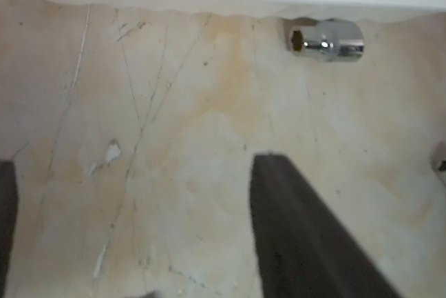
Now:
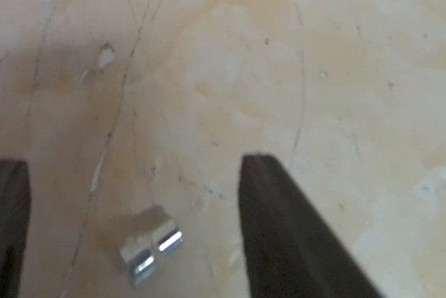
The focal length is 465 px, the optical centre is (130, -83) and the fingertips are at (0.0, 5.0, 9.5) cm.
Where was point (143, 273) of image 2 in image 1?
out of view
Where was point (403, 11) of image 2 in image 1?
[350, 128]
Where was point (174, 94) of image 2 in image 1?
[168, 190]
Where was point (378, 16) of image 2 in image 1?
[331, 131]
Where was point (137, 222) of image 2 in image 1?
out of view
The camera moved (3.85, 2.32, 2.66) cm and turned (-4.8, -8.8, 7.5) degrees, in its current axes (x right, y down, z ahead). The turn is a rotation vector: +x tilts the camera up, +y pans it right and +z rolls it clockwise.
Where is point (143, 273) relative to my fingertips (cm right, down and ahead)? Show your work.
In image 1: out of view, so can't triangulate
Estimated depth ≈ 13.4 cm
Right of the camera ≈ 0.4 cm
Down from the camera ≈ 9.6 cm
Offset = (right, down, depth) − fingertips = (0.4, 9.6, 13.4) − (0.0, 5.0, 9.5) = (0.4, 4.6, 3.9) cm
Would the fingertips close on that exact spot? no
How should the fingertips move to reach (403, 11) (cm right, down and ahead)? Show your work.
In image 1: (350, 128)
Lens distortion: small
With the camera's turn undone = (350, 128) rotated by (4.8, 8.8, -7.5) degrees = (461, 63)
Disparity in x = 461 − 403 = 58 px
Pixels from centre = 461 − 130 = 331 px
Depth = (focal length × move right − pixels from centre × move ahead) / disparity = (465 × 3.85 − 331 × 2.66) / 58 = (1790.25 − 880.46) / 58 = 909.79 / 58 = 15.7 cm
Right of the camera ≈ 9.2 cm
Down from the camera ≈ 3.0 cm
Offset = (right, down, depth) − fingertips = (9.2, 3.0, 15.7) − (0.0, 5.0, 9.5) = (9.2, -2.0, 6.2) cm
Would the fingertips close on that exact spot? no
